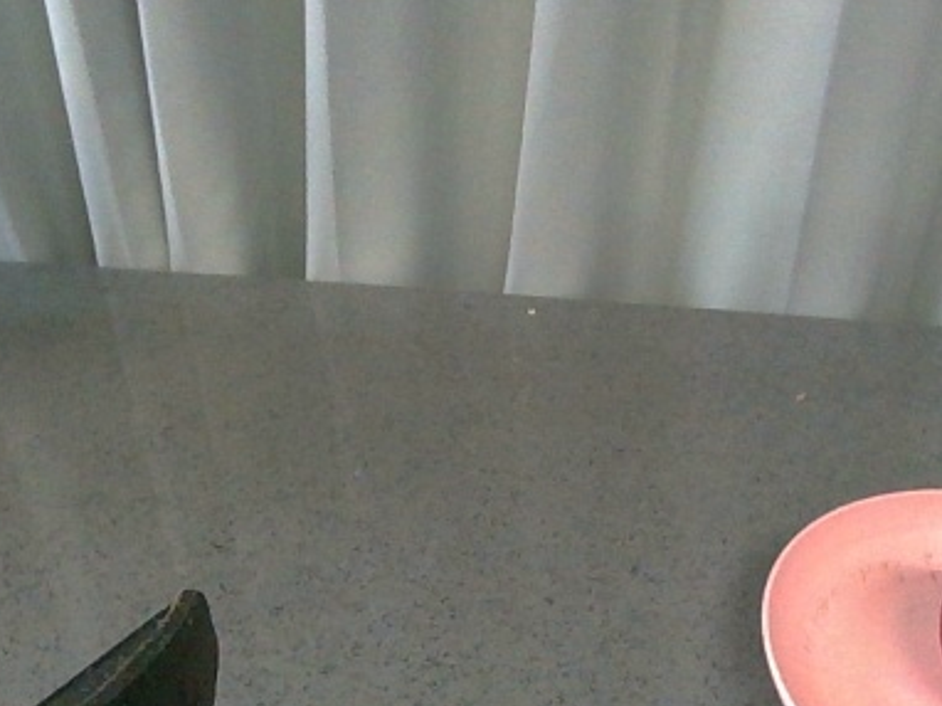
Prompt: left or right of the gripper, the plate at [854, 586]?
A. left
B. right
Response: B

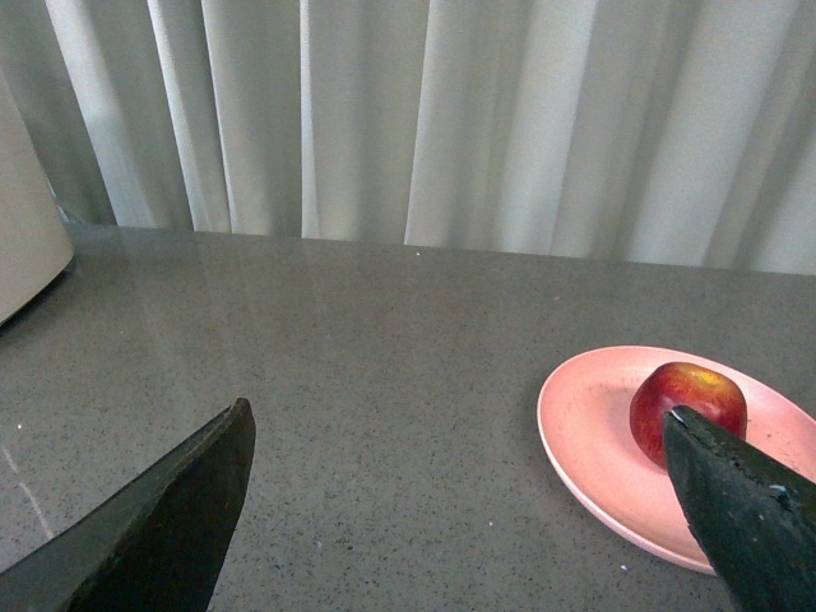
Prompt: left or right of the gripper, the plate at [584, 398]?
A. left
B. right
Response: B

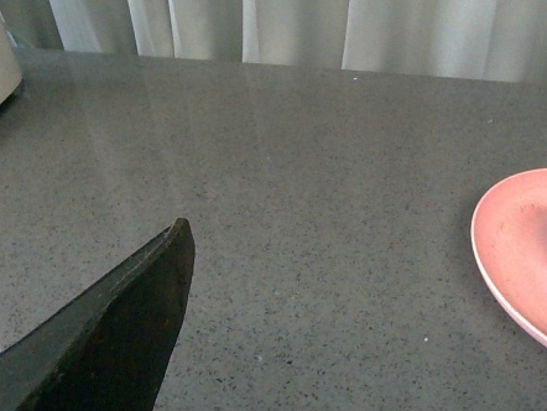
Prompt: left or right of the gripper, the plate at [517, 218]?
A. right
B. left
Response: A

